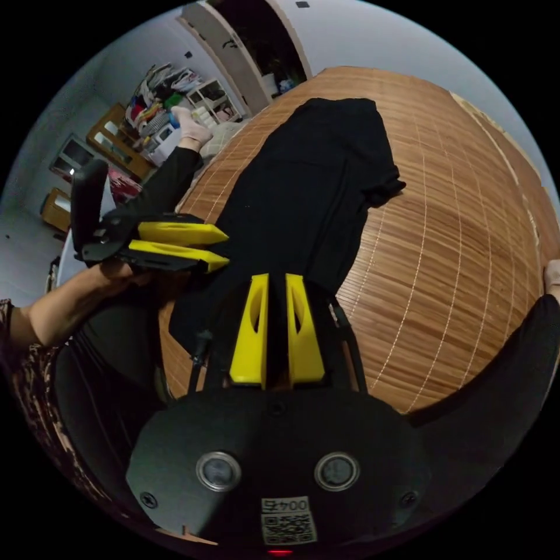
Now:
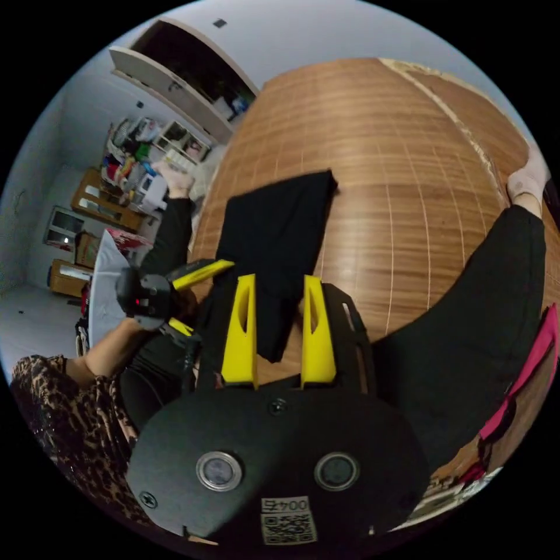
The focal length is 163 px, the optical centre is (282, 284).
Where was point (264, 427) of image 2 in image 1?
on the gripper
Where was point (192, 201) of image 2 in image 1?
[200, 157]
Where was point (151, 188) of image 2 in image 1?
[168, 139]
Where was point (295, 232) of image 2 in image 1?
[331, 232]
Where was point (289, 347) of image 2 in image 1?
hidden
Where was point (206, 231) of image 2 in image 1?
[204, 191]
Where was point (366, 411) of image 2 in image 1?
on the gripper
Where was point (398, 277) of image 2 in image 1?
[443, 343]
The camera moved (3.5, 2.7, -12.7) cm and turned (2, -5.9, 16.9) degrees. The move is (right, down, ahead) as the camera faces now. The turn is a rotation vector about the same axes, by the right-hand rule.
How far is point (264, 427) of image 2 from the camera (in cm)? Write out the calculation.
Match in image 1: it moves with the camera, so can't triangulate
Depth by eye ≈ 3.9 cm
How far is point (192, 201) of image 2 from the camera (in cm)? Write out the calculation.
Match in image 1: (200, 157)
Lens distortion: too large to triangulate
Depth by eye ≈ 70.8 cm
